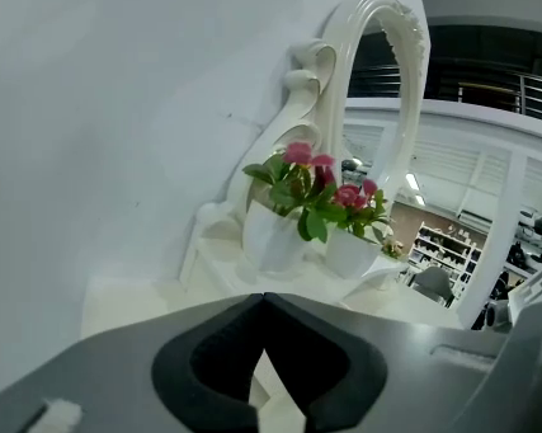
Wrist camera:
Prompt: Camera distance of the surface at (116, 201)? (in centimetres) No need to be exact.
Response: Approx. 18 cm.

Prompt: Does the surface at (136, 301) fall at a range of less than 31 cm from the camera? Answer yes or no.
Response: Yes.

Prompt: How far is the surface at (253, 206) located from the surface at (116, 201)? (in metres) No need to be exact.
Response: Approx. 0.16 m.

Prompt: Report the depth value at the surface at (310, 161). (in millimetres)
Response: Approx. 185 mm.

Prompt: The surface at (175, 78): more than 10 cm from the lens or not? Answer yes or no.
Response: Yes.

